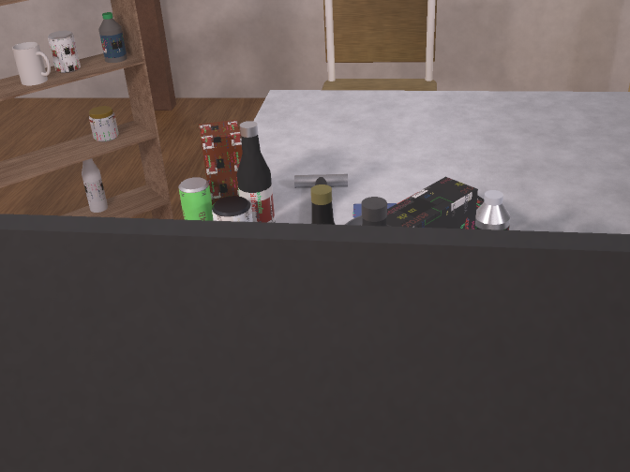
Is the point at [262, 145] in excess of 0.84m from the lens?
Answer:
yes
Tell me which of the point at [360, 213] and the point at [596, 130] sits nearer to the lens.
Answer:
the point at [360, 213]
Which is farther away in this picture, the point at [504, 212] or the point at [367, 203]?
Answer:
the point at [504, 212]
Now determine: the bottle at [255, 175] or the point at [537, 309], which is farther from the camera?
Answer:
the bottle at [255, 175]
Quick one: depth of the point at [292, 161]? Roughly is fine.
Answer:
1.6m
